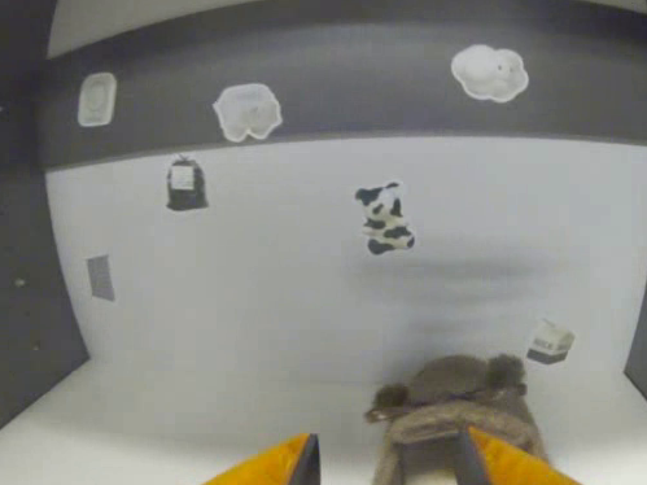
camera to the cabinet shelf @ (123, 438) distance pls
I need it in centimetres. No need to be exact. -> It's roughly 25 centimetres from the lens.
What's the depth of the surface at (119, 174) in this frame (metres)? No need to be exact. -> The depth is 0.29 metres.
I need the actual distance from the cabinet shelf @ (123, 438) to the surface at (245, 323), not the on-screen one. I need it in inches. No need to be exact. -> Roughly 5 inches.
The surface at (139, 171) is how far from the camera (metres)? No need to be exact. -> It's 0.29 metres away.
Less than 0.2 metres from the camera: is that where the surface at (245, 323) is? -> no
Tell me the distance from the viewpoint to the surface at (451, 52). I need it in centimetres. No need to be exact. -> Depth: 23 centimetres.
